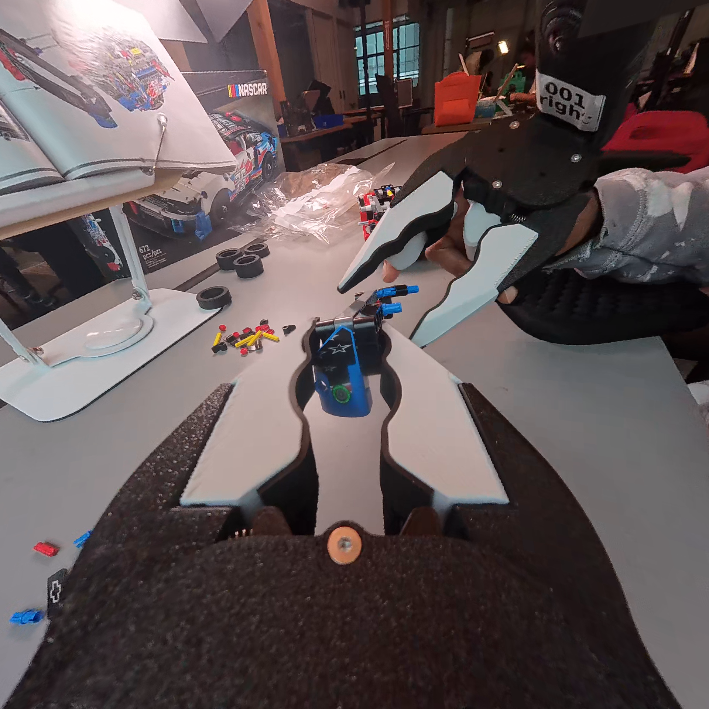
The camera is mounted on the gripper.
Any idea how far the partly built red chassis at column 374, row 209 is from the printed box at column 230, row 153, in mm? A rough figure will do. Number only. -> 228
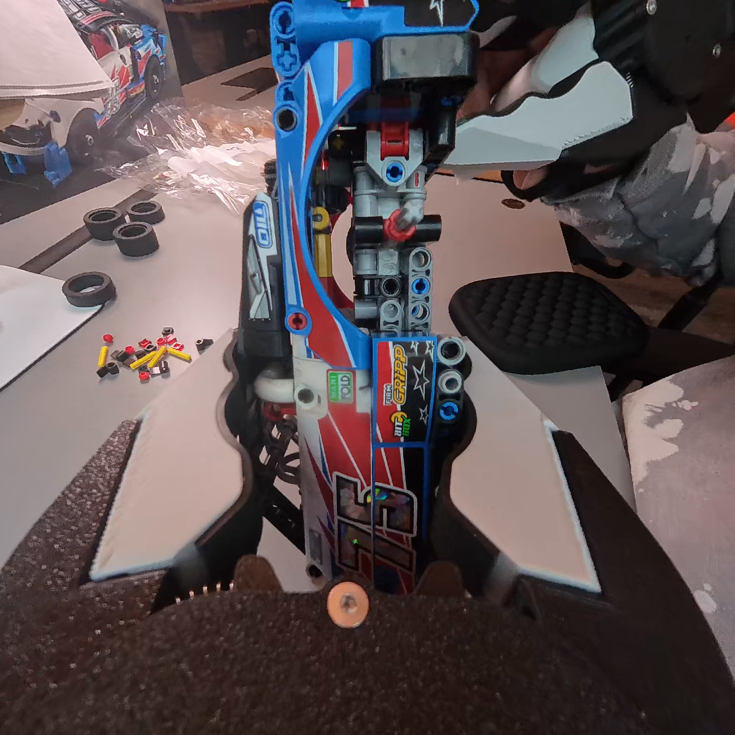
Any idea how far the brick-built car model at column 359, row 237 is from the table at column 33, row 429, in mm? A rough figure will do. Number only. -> 302
